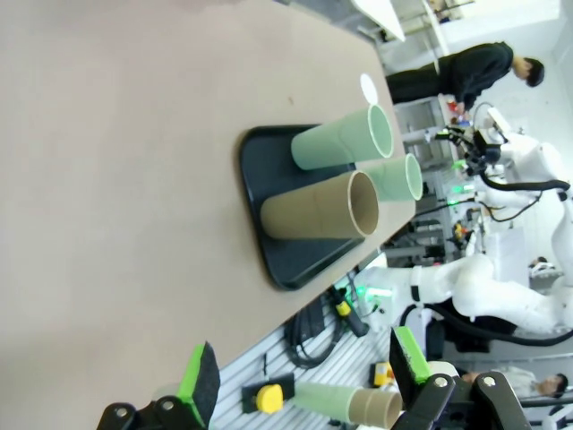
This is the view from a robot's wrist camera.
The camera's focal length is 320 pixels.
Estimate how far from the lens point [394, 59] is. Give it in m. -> Its depth is about 3.445 m.
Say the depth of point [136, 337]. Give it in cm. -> Roughly 31.9 cm from the viewpoint.
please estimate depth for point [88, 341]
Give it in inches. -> That's 10.8 in.
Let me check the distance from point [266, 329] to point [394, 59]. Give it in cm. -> About 387.0 cm apart.
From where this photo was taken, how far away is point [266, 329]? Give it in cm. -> Approximately 47.1 cm.
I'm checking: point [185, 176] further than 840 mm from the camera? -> no
